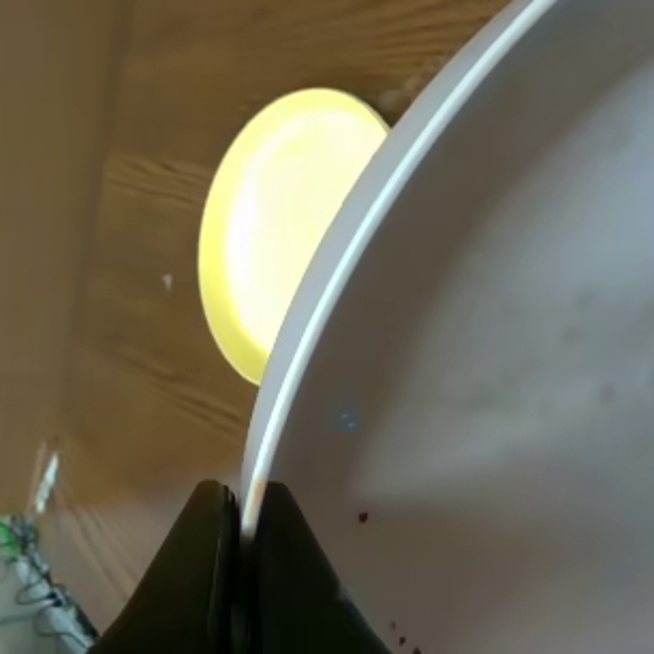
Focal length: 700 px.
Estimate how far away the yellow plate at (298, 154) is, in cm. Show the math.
Physical size ≈ 18.1 cm
Edges: (211, 327), (334, 90)
Size in the image = √((334 − 211)² + (327 − 90)²) = 267 px
Distance = focal length × physical size / size in the image = 700 × 18.1 / 267 = 47.5 cm
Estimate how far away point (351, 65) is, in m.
0.432
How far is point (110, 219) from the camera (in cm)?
66.2
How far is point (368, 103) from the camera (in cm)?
42.0
